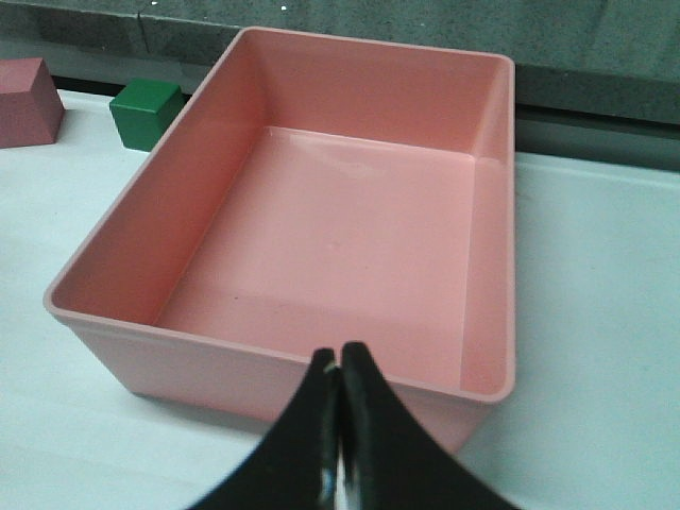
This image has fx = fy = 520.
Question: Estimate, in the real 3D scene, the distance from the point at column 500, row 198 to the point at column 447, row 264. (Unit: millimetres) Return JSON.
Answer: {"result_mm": 85}

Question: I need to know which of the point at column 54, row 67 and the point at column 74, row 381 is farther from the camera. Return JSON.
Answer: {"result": "point at column 54, row 67"}

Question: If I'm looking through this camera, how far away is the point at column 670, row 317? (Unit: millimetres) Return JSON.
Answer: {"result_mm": 393}

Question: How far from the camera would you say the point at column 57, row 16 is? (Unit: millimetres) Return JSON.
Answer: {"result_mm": 510}

